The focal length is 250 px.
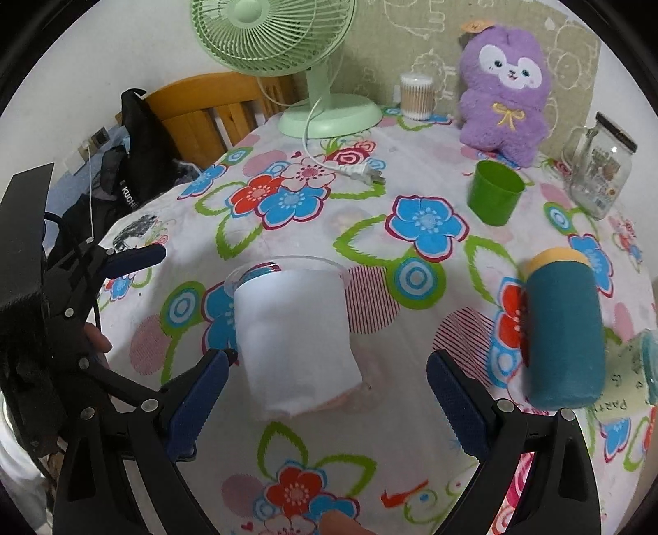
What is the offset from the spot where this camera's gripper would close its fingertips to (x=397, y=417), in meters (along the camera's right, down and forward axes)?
(0.043, 0.049, 0.010)

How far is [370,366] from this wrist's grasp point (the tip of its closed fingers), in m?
0.045

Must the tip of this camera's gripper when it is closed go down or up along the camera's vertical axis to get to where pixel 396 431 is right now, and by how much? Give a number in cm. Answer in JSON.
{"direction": "down", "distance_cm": 5.7}

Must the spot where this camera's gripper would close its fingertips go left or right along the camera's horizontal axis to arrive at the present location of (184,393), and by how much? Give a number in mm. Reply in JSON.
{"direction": "left", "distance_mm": 52}

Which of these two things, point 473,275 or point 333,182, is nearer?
point 473,275

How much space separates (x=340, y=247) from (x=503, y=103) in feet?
0.950

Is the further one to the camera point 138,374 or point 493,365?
point 138,374

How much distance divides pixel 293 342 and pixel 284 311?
0.015m

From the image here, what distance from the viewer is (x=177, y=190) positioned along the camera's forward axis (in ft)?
1.771

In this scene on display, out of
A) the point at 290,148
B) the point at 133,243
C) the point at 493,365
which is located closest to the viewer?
the point at 493,365

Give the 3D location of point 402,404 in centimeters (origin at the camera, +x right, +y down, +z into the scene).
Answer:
(4.8, 7.8, 14.3)

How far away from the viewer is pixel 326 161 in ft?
0.949

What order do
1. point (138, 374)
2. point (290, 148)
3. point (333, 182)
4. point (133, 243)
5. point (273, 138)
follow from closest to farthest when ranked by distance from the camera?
point (138, 374), point (333, 182), point (290, 148), point (273, 138), point (133, 243)

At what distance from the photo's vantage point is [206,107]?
50.5cm

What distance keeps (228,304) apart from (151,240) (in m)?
0.172

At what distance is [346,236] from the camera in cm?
22.0

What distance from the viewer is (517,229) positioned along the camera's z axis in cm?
20.0

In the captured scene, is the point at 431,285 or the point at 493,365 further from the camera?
the point at 431,285

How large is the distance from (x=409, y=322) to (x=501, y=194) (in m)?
0.142

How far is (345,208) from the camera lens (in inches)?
9.38

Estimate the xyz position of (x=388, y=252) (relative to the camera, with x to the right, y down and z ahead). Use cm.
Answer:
(5.1, -2.3, 20.4)

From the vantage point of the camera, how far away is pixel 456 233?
0.675 feet

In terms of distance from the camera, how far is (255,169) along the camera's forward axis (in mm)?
304

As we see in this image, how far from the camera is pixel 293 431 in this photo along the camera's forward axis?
0.143 metres

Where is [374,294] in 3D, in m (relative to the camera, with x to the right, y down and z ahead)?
(0.035, 0.010, 0.186)

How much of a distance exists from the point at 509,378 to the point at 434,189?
0.197 m

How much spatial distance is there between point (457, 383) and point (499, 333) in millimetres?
105
